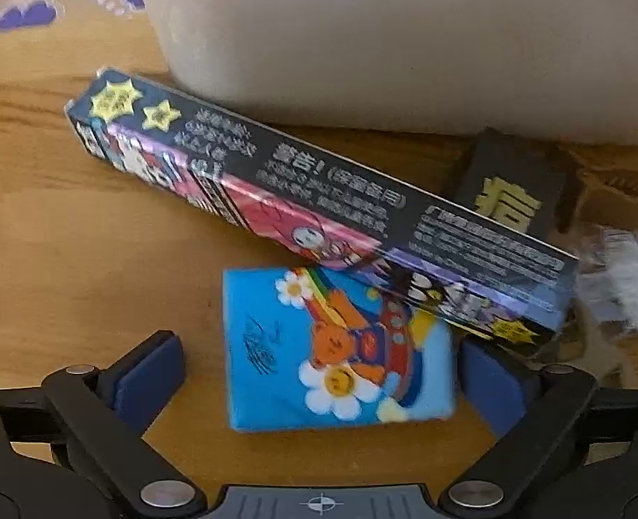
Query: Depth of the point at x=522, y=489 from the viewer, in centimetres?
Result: Roughly 6.3 cm.
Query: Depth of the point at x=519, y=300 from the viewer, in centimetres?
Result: Roughly 13.1 cm.
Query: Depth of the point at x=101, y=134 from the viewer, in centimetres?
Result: Roughly 15.2 cm.
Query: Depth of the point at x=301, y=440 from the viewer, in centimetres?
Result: Roughly 15.8 cm.
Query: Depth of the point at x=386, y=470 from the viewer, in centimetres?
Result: Roughly 15.6 cm.
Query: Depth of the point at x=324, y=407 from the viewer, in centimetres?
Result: Roughly 14.3 cm.
